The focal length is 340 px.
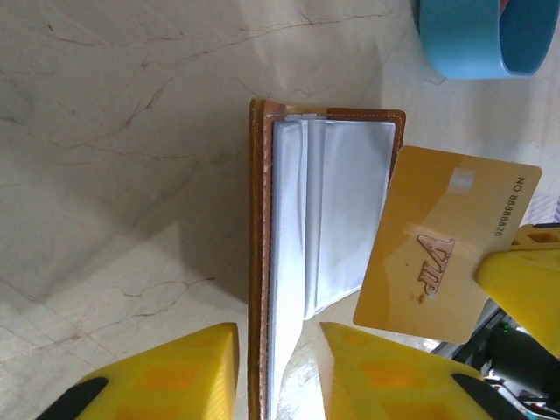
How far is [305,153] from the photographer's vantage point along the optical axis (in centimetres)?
14.5

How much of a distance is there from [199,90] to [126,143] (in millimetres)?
31

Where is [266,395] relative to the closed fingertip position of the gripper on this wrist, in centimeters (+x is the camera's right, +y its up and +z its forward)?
(-0.3, -1.5, 0.1)

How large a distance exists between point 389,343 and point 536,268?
0.291 feet

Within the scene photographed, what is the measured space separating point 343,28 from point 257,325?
0.139 meters

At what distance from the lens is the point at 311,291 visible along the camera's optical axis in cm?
16.5

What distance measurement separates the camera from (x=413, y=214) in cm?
13.9

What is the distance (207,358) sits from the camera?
0.230ft

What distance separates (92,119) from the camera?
0.100m

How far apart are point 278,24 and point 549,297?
14.4 centimetres

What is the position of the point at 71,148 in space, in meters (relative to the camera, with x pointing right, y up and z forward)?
(-0.059, 0.018, 0.098)

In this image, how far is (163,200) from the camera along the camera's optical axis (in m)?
0.120

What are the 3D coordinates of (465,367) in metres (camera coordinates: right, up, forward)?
(0.037, -0.030, 0.065)

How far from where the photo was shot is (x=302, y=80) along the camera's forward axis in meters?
0.148

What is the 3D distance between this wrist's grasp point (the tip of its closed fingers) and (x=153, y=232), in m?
0.058

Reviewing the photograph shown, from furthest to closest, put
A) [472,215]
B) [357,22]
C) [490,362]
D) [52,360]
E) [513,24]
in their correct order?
[490,362] → [513,24] → [357,22] → [472,215] → [52,360]

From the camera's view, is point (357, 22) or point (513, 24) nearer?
point (357, 22)

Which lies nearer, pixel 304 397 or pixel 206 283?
pixel 206 283

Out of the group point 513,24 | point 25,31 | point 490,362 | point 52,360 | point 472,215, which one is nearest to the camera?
point 25,31

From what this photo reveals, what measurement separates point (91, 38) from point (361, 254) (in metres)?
0.157

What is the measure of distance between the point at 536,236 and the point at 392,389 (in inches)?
5.19

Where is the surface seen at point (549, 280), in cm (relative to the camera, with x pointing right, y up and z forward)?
(10.0, -2.5, 12.4)

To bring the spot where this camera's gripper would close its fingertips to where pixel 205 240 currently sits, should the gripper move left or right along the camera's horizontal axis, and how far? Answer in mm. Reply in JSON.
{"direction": "left", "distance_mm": 28}

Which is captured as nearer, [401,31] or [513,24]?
[401,31]

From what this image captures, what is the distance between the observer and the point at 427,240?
142 millimetres

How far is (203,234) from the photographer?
0.133m

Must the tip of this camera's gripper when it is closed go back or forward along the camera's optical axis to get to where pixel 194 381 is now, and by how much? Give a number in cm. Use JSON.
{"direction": "back", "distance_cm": 3.0}
